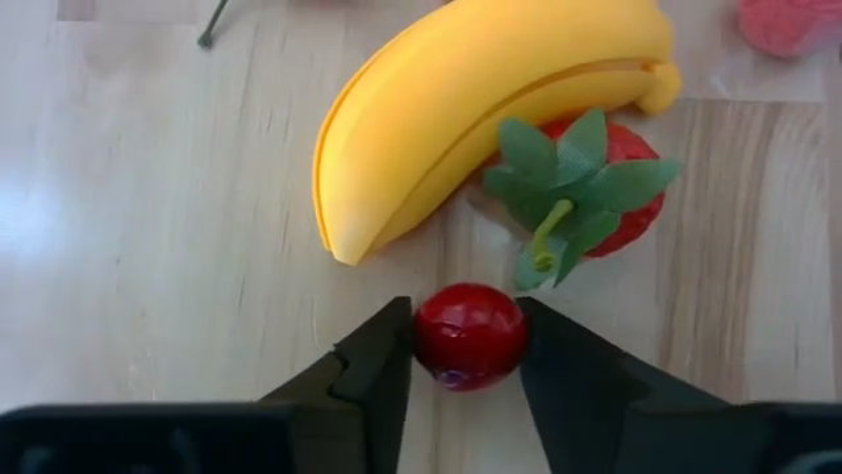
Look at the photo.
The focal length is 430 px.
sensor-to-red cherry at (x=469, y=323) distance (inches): 4
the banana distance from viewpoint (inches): 3
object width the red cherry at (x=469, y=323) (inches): 1
